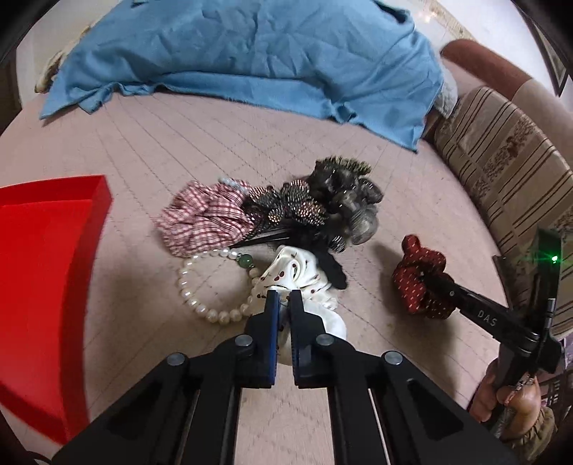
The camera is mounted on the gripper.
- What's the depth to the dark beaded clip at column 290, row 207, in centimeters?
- ~17.7 centimeters
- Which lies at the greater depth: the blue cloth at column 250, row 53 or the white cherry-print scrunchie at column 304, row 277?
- the blue cloth
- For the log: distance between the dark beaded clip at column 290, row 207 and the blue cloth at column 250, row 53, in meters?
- ~0.371 meters
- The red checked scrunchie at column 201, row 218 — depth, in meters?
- ~0.164 meters
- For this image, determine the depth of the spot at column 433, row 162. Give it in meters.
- ~0.482 meters
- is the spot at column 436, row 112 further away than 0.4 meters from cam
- yep
